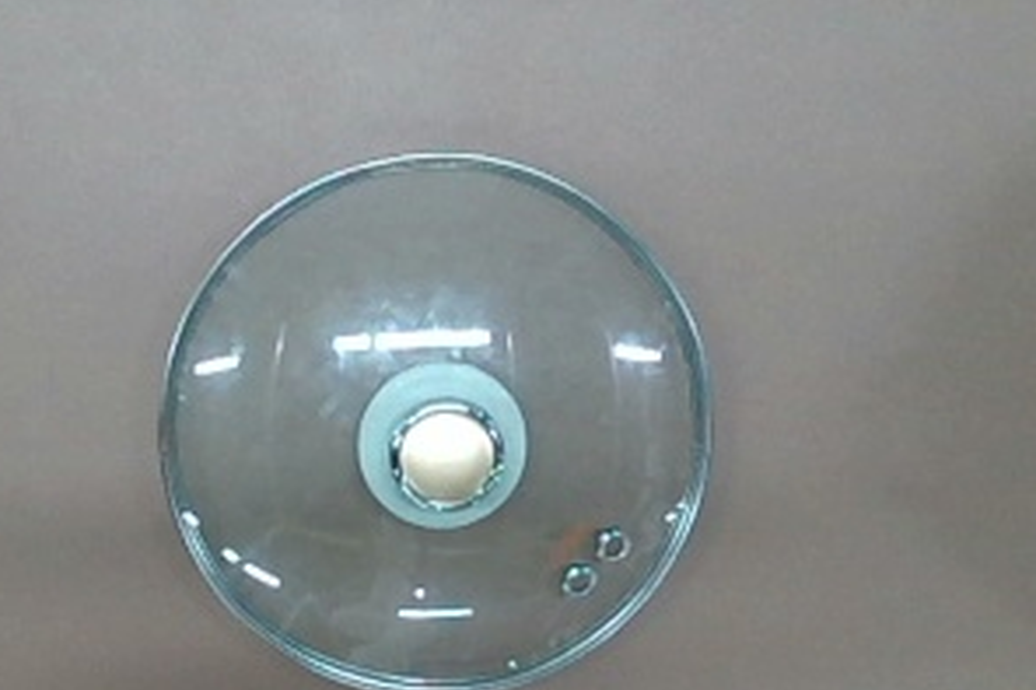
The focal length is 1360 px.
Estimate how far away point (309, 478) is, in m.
0.594
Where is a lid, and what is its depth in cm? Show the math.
Location: (435, 411)
Edge pixels: (245, 234), (628, 618)
Apparent span = √((628 - 245)² + (618 - 234)²) = 542 px
True span ≈ 23.8 cm
Distance from the camera = focal length × true span / apparent span = 1360 × 23.8 / 542 = 59.7 cm
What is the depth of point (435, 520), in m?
0.576
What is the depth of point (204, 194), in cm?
57.4
